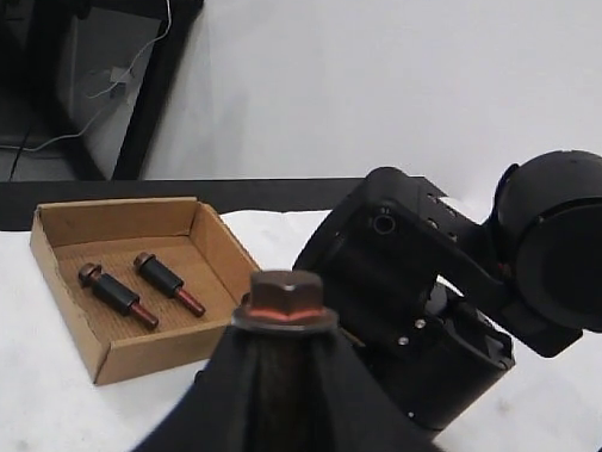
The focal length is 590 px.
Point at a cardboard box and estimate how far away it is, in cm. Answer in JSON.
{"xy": [144, 348], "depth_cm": 39.8}
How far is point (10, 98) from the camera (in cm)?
203.2
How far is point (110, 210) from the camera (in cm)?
51.0
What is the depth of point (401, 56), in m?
0.92
